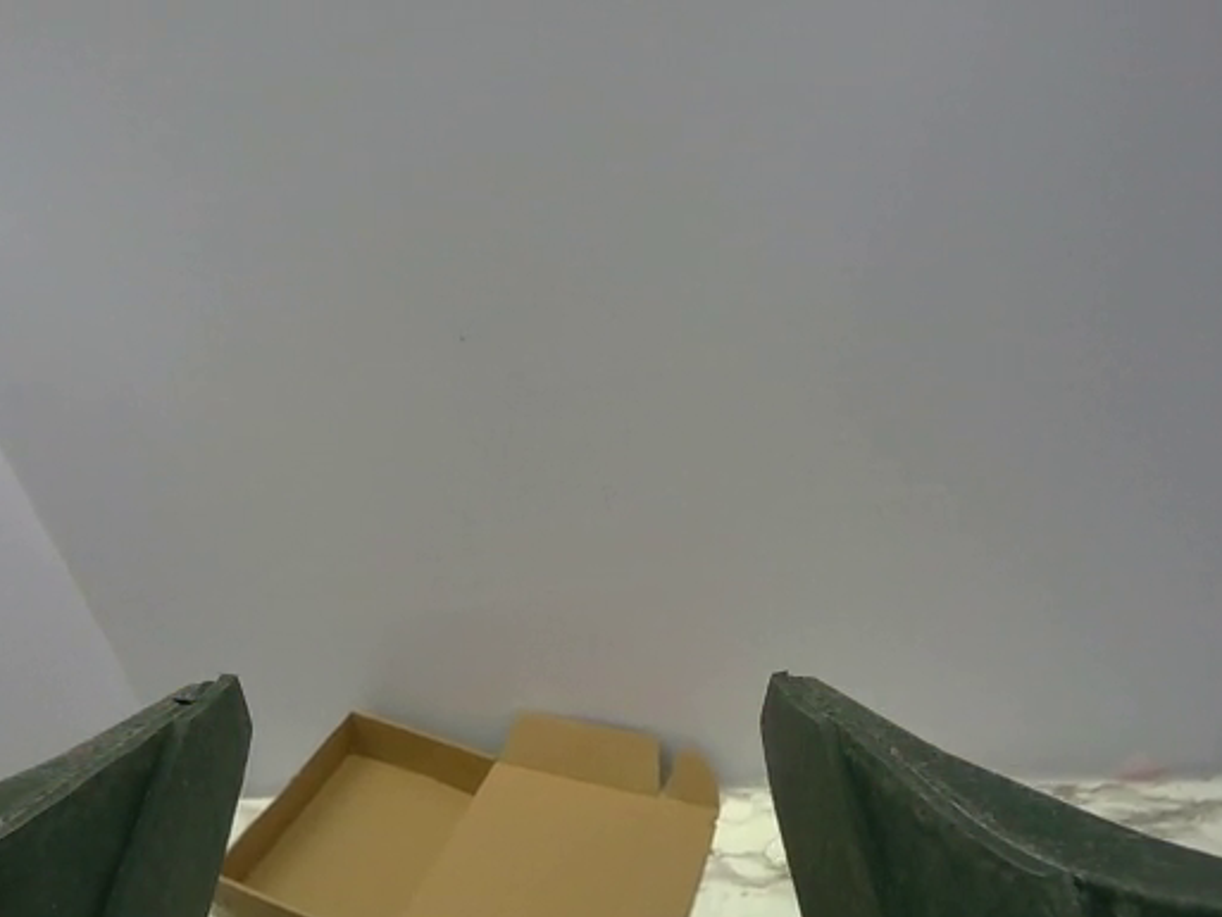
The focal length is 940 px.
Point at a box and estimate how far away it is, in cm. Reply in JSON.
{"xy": [546, 863], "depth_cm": 87.1}
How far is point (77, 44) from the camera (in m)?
0.79
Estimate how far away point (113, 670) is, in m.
1.14
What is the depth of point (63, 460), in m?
1.02
